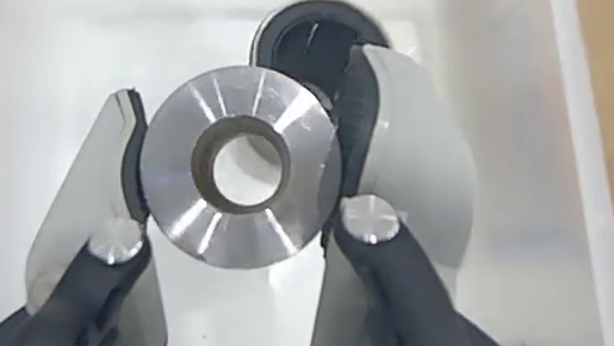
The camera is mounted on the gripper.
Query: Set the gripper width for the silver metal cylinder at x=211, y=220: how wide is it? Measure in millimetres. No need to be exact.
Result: 38 mm
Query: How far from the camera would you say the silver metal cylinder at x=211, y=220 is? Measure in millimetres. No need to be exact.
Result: 106 mm
